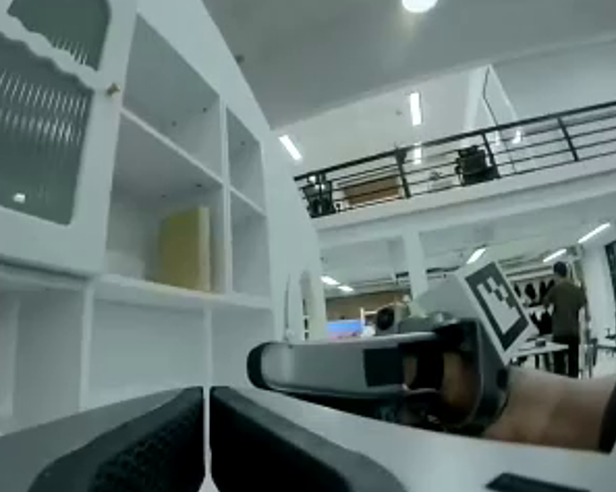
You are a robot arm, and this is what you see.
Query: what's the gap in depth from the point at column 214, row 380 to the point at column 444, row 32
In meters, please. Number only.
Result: 4.40
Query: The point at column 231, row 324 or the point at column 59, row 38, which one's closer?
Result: point at column 59, row 38
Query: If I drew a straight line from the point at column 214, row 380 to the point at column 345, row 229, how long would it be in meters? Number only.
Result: 4.34
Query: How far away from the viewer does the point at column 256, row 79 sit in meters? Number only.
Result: 6.36
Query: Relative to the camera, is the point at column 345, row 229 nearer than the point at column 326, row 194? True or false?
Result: True
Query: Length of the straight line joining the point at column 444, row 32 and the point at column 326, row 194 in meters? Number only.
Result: 3.96
